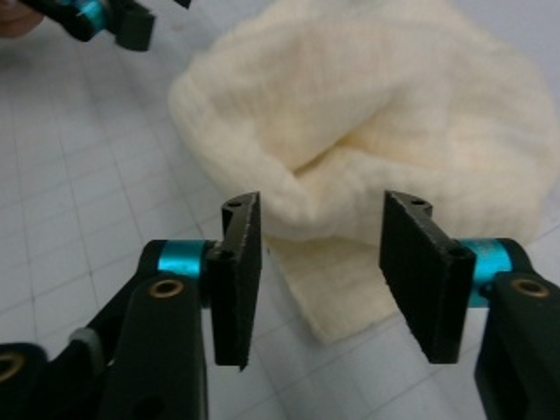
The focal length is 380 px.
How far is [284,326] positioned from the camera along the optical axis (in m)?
0.138

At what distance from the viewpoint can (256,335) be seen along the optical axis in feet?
0.448

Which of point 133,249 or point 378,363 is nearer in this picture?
point 378,363

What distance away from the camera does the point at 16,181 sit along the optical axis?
0.194 metres

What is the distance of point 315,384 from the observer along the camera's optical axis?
0.410 ft

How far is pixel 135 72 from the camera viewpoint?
0.809 ft

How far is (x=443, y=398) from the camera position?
0.120m

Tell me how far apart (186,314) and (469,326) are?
3.86 inches

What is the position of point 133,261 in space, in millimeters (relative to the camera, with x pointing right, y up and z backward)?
(-61, -22, -159)

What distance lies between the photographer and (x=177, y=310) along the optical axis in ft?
0.201

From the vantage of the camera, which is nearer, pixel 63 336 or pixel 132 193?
pixel 63 336

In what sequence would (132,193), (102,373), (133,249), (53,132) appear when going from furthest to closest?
1. (53,132)
2. (132,193)
3. (133,249)
4. (102,373)

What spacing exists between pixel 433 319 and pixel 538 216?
0.367 feet

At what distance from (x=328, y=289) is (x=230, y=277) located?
82mm

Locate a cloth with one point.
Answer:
[385,112]

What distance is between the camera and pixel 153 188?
18.4 centimetres

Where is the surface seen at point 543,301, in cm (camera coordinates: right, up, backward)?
(4.3, -1.5, -6.1)

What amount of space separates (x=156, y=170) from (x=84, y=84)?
10.1 centimetres
